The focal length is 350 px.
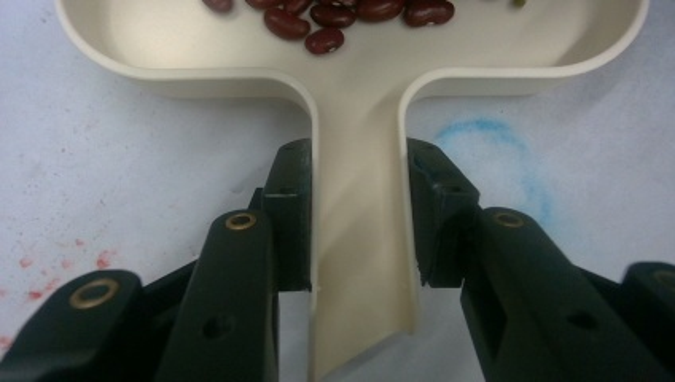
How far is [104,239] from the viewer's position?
11.7cm

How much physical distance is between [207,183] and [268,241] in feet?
0.203

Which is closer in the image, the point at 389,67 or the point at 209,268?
the point at 209,268

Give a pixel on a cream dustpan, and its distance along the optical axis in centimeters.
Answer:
(358,120), 10.9 centimeters

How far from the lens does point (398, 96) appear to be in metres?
0.111

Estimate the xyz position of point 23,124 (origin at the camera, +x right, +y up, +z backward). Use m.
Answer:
(-0.111, 0.024, -0.122)

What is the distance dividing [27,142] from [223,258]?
0.111m

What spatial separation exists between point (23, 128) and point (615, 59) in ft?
0.689

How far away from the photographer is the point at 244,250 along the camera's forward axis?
0.063 m

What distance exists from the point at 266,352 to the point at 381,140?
0.075 m

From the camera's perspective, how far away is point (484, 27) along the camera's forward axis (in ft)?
0.384

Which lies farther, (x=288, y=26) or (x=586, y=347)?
(x=288, y=26)

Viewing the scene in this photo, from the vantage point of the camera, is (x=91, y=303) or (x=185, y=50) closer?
(x=91, y=303)

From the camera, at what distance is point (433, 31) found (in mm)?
117

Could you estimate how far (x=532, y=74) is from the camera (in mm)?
96

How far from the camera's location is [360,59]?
115 mm

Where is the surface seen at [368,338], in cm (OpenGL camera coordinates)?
(0.8, -3.9, -9.2)

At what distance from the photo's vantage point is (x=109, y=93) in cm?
12.2
